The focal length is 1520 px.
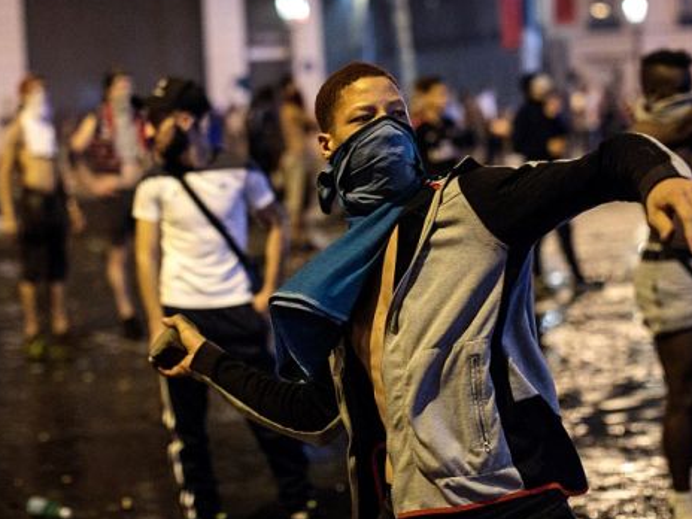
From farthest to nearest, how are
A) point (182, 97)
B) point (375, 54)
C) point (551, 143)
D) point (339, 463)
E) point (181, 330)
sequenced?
1. point (375, 54)
2. point (551, 143)
3. point (339, 463)
4. point (182, 97)
5. point (181, 330)

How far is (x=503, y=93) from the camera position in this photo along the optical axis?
63618 mm

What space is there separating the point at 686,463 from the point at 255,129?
10.6m

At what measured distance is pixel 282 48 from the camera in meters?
44.1

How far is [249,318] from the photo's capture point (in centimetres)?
693

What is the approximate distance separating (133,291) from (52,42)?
28287mm

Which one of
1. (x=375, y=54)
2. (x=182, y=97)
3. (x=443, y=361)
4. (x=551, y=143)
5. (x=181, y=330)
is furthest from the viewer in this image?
(x=375, y=54)

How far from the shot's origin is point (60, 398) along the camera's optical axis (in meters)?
10.5

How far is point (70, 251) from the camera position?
21.1m

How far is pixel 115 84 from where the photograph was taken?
1238 cm

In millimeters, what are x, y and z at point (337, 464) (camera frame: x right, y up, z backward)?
(-44, -1109, -8214)

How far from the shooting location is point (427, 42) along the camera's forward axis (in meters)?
70.6

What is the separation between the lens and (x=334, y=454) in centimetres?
849

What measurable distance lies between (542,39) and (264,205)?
3888 cm

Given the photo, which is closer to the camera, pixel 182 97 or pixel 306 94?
pixel 182 97

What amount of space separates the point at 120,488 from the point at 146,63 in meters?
36.5

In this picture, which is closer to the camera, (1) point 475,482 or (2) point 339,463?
(1) point 475,482

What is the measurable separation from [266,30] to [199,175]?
123 feet

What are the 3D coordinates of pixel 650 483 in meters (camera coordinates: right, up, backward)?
(1.48, -1.09, -7.34)

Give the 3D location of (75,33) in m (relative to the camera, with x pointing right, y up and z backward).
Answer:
(-7.64, 6.38, -42.98)

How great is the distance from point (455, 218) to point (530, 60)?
119 ft

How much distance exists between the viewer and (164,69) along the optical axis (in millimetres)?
43727
